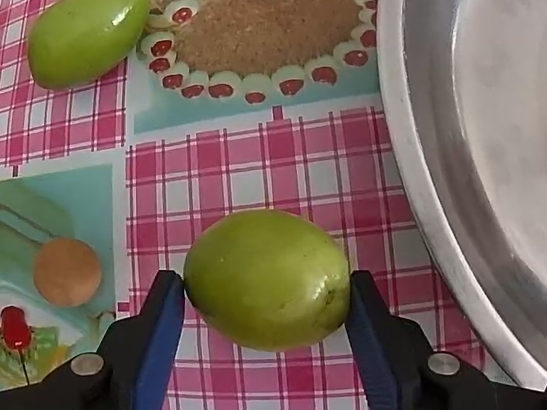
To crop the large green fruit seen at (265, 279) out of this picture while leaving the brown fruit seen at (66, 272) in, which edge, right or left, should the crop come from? right
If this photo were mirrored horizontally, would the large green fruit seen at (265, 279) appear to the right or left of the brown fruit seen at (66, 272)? left
